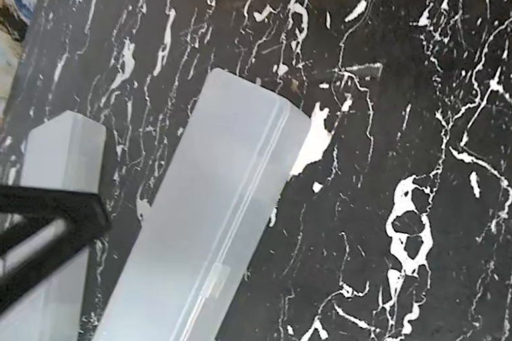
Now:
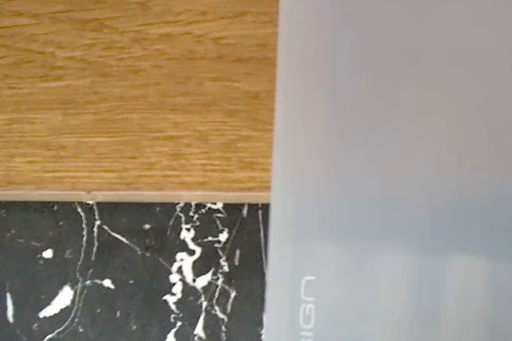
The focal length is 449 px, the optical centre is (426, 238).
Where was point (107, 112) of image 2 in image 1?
out of view
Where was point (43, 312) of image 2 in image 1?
[347, 18]
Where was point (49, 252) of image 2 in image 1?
out of view
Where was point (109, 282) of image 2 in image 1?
out of view
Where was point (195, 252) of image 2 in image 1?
out of view
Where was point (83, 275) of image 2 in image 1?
out of view
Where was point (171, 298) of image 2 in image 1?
out of view
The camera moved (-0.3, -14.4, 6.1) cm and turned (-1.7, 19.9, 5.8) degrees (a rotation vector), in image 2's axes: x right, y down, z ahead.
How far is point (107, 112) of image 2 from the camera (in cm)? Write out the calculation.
In image 1: out of view, so can't triangulate
Depth: about 14.7 cm
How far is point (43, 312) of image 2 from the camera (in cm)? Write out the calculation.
In image 1: (347, 18)
Lens distortion: small, but non-square pixels can throw off triangulation
Depth: about 16.5 cm
